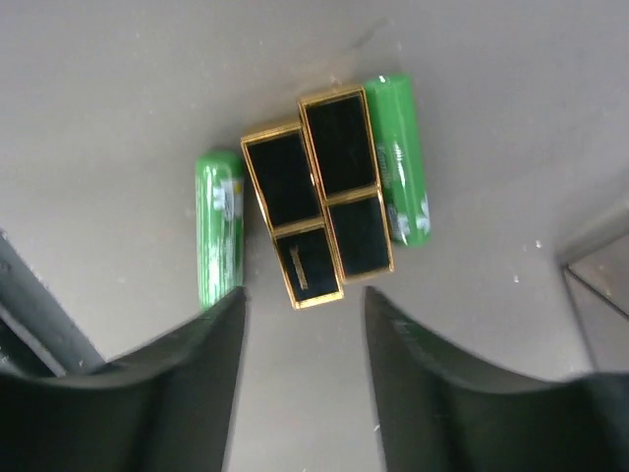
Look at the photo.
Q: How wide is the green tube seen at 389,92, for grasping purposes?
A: 16 mm
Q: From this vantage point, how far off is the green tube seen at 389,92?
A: 134 mm
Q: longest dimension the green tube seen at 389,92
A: 67 mm
